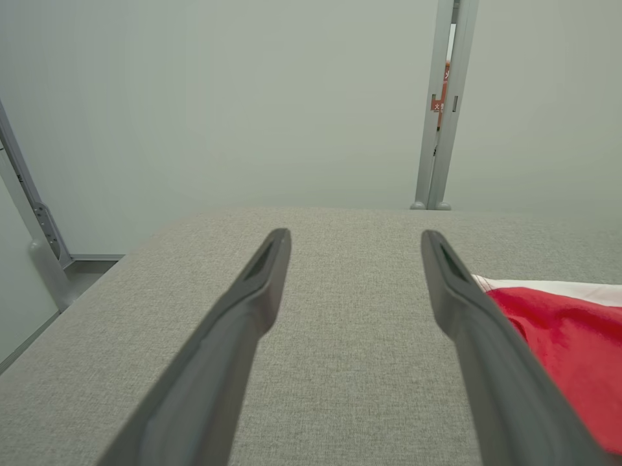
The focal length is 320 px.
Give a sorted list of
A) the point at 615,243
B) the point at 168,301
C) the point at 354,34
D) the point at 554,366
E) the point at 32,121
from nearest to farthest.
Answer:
the point at 554,366
the point at 168,301
the point at 615,243
the point at 354,34
the point at 32,121

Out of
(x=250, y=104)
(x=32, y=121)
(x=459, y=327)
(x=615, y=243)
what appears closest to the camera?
(x=459, y=327)

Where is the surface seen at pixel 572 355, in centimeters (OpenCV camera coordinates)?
(18.3, 8.7, 20.1)

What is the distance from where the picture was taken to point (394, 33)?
609 millimetres

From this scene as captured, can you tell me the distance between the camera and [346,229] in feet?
1.37

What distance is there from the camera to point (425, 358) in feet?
0.78

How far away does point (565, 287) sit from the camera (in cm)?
24.9

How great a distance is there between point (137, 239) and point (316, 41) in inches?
27.07

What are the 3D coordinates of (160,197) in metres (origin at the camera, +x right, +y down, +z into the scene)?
(-0.381, -0.092, 0.842)

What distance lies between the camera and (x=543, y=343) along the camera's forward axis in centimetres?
21.5

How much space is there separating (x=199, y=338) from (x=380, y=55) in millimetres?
706

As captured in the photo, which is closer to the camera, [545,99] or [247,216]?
[247,216]

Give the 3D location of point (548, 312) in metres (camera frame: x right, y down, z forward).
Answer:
(0.185, 0.063, 0.227)

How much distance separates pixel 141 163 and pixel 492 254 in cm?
79.1

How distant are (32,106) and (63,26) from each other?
0.671ft

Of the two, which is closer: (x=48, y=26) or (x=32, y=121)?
(x=48, y=26)

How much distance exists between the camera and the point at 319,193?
0.80 meters

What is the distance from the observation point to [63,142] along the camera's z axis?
78.8 cm

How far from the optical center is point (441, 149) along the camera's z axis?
0.72 m

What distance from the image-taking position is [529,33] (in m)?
0.57

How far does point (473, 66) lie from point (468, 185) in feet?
0.89

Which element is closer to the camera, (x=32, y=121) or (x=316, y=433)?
(x=316, y=433)

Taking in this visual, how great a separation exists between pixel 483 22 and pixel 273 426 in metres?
0.76
